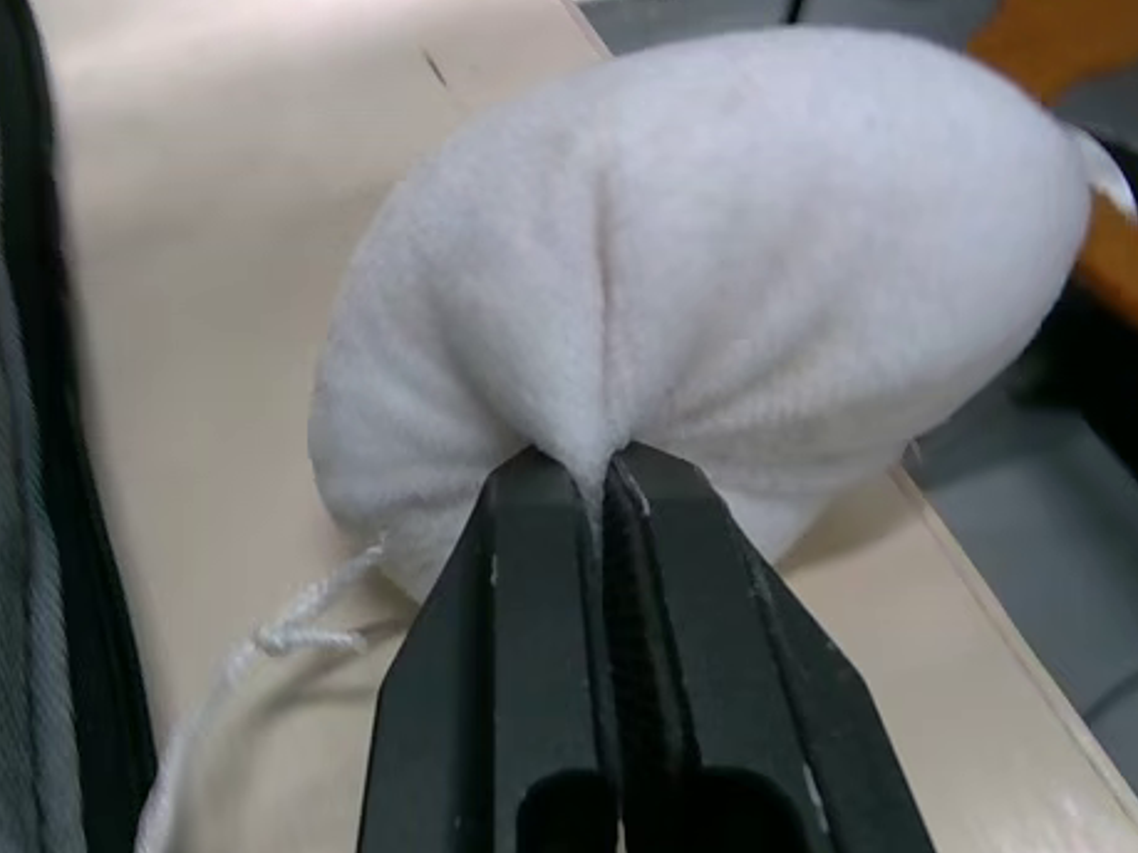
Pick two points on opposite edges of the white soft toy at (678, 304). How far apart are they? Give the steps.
True size: about 8.1 cm
Edge pixels: (328, 344), (1072, 261)
Apparent size = sqrt((1072 - 328)^2 + (344 - 261)^2) = 749 px
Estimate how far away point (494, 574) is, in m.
0.070
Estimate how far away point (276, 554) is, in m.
0.132
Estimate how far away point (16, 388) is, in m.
0.140
